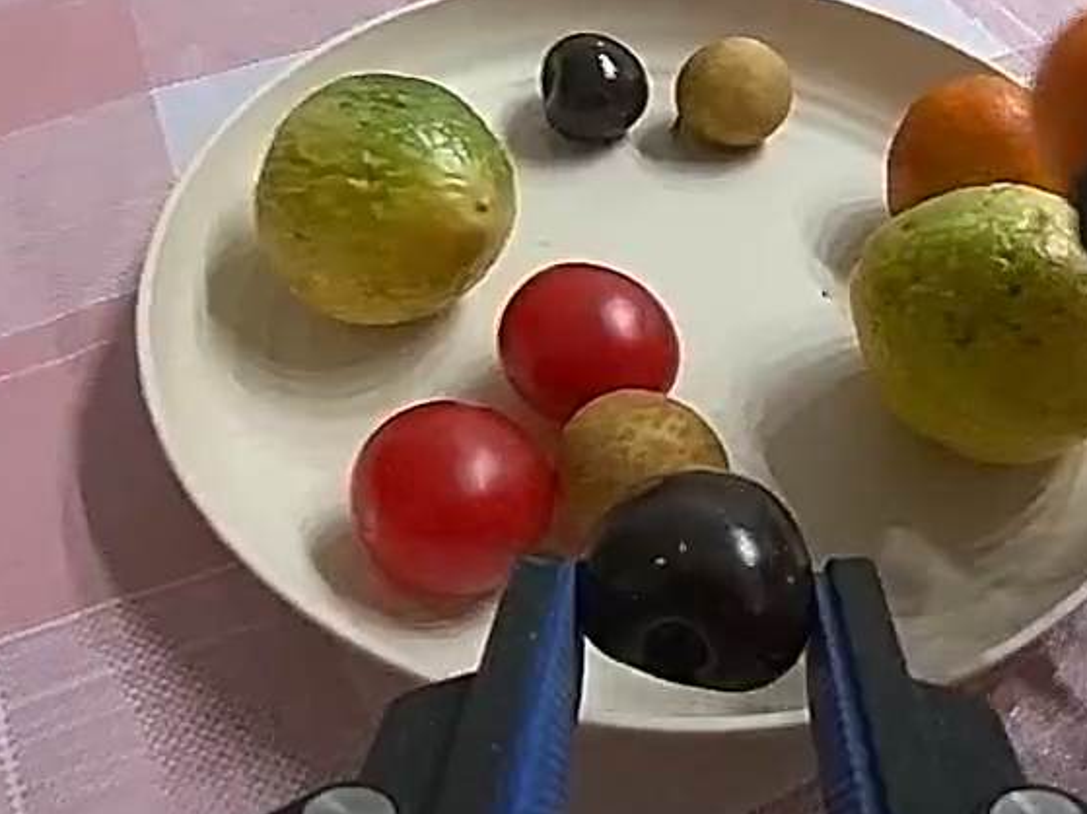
Numbering the items starting from the image's left edge, which gets number 1, the green-yellow fruit seen at (382, 201) or the dark plum?
A) the dark plum
B) the green-yellow fruit
Answer:
B
Relative to the dark plum, does the smaller orange seen at (965, 138) belong to the foreground or the background of the shot?
A) the foreground
B) the background
Answer:
B
Where should a highlight box go to cover the small tan fruit seen at (732, 94), right or left?
A) right
B) left
Answer:
A
In the picture, if the smaller orange seen at (965, 138) slid a little to the right, would the sideways gap between the smaller orange seen at (965, 138) and the dark plum widen?
A) no
B) yes
Answer:
B
On the horizontal interval spanning the centers of the small tan fruit seen at (732, 94) and the green-yellow fruit seen at (382, 201), which end, left or right, is the small tan fruit seen at (732, 94) at?
A) right
B) left
Answer:
A
